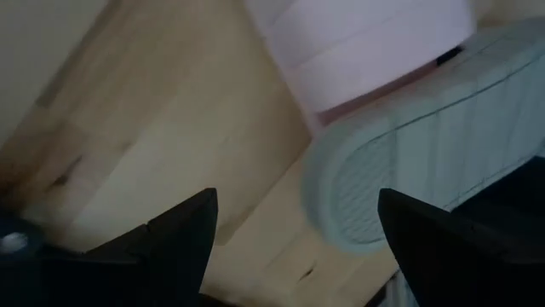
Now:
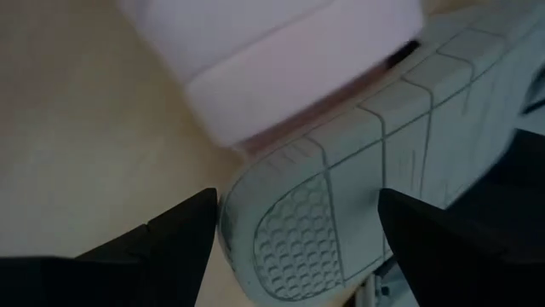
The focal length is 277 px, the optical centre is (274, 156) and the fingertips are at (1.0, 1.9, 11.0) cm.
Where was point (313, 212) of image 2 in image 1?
[381, 162]
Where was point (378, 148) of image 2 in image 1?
[433, 119]
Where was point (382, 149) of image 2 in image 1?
[436, 120]
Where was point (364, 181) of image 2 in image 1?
[421, 143]
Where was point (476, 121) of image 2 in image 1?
[509, 115]
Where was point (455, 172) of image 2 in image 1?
[490, 159]
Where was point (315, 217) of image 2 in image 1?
[382, 167]
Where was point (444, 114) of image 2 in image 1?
[485, 100]
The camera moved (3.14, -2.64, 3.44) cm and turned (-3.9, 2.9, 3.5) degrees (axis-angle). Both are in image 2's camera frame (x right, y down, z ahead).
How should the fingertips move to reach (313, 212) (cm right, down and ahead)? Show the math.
In image 1: (381, 162)
Lens distortion: small
Without the rotation = (381, 162) rotated by (3.9, -2.9, -3.5) degrees = (365, 137)
Parallax in y = 137 − 212 = -75 px
Pixels from centre = 137 − 156 = -19 px
Depth = (focal length × move down − pixels from centre × move ahead) / parallax = (277 × (-2.64) − (-19) × 3.44) / (-75) = (-731.28 − (-65.36)) / (-75) = -665.92 / (-75) = 8.9 cm
Right of the camera = (x − centre x) × depth / focal length = (313 − 274) × 8.9 / 277 = 1.3 cm
Down from the camera = (y − centre y) × depth / focal length = (212 − 156) × 8.9 / 277 = 1.8 cm
Offset = (right, down, depth) − fingertips = (1.3, 1.8, 8.9) − (1.0, 1.9, 11.0) = (0.3, -0.1, -2.1) cm
If I closed now, would that point be between the fingertips? yes
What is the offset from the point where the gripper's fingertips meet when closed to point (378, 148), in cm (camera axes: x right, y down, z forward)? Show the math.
In image 1: (433, 119)
Lens distortion: small
Without the rotation = (433, 119) rotated by (3.9, -2.9, -3.5) degrees = (414, 92)
Parallax in y = 92 − 148 = -56 px
Pixels from centre = 92 − 156 = -64 px
Depth = (focal length × move down − pixels from centre × move ahead) / parallax = (277 × (-2.64) − (-64) × 3.44) / (-56) = (-731.28 − (-220.16)) / (-56) = -511.12 / (-56) = 9.1 cm
Right of the camera = (x − centre x) × depth / focal length = (378 − 274) × 9.1 / 277 = 3.4 cm
Down from the camera = (y − centre y) × depth / focal length = (148 − 156) × 9.1 / 277 = -0.3 cm
Offset = (right, down, depth) − fingertips = (3.4, -0.3, 9.1) − (1.0, 1.9, 11.0) = (2.4, -2.2, -1.9) cm
If I closed now, would that point be between the fingertips? no
